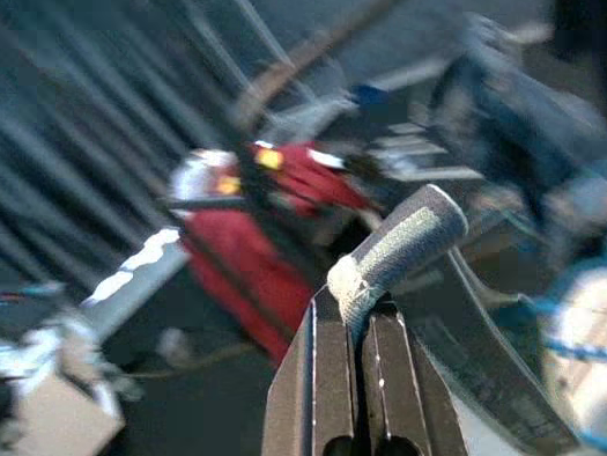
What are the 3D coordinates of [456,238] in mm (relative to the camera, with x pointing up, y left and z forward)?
(-2, -27, 82)

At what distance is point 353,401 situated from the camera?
68 mm

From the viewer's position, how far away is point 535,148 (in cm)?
41.6

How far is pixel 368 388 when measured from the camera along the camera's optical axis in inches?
2.77

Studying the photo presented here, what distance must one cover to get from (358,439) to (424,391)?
0.012 meters

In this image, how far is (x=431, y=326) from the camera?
11.6 centimetres

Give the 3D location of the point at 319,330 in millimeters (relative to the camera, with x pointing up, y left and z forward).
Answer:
(-18, -3, 81)

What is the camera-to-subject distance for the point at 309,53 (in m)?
0.397

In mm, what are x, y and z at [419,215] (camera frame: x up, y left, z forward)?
(2, -21, 82)

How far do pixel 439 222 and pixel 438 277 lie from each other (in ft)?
0.091

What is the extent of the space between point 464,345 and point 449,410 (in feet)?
0.198

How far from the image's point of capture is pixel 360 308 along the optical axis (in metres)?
0.085

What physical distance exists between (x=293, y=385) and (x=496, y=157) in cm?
46.2

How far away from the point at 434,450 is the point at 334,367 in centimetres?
1.9

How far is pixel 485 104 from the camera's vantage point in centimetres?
45.3

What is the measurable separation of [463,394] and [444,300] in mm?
46

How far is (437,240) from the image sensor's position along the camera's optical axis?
0.081m

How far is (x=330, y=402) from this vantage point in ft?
0.222
